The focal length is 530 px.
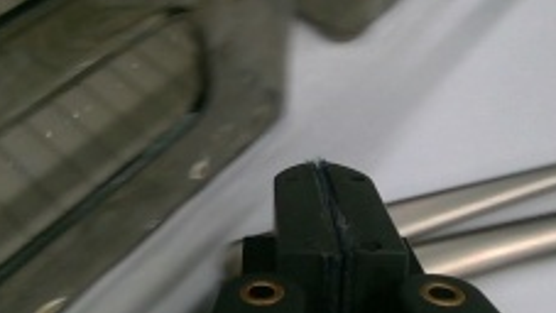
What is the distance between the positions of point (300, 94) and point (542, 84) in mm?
76

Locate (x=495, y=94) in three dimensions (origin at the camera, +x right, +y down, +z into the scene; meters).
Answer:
(0.067, -0.019, 0.165)

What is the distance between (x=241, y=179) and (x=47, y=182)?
0.053m

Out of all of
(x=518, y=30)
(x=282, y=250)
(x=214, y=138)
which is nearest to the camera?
(x=282, y=250)

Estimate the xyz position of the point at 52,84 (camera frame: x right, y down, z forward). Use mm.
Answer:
(-36, -11, 84)

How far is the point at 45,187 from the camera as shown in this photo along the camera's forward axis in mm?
144

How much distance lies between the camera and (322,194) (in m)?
0.093

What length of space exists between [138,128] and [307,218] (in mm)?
87

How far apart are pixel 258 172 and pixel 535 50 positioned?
101 millimetres

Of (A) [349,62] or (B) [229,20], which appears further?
(A) [349,62]

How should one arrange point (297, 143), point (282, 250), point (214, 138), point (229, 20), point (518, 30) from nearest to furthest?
point (282, 250) → point (229, 20) → point (214, 138) → point (297, 143) → point (518, 30)

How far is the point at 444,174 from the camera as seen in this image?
5.89 inches

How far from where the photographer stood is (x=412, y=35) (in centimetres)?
17.9

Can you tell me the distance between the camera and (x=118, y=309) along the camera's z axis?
5.04 inches

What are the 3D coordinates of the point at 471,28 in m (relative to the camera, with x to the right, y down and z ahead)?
(0.065, -0.043, 0.181)

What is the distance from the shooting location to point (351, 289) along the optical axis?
0.075 meters

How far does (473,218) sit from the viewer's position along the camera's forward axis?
5.56 inches

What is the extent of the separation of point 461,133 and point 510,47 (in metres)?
0.041

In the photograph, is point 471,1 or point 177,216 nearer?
point 177,216

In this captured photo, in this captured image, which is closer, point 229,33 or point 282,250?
point 282,250

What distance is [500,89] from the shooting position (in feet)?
0.546

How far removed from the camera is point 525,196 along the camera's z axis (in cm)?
14.5
